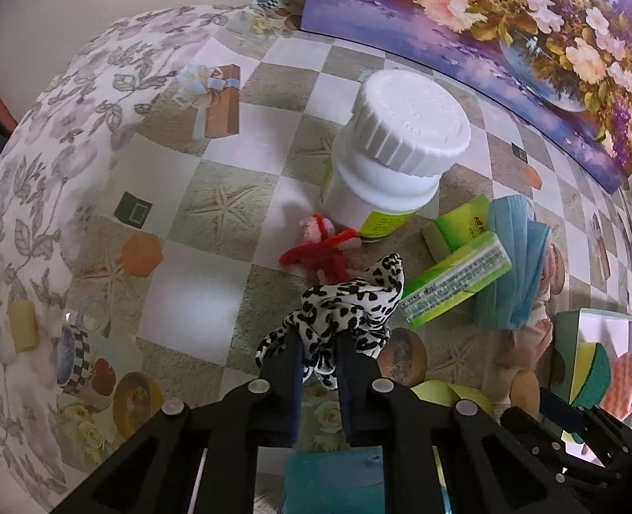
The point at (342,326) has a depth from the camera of 112 mm.
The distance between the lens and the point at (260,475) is 135 mm.
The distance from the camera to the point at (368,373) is 84 mm.
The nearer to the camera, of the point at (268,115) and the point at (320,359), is the point at (320,359).
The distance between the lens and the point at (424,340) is 173 mm.
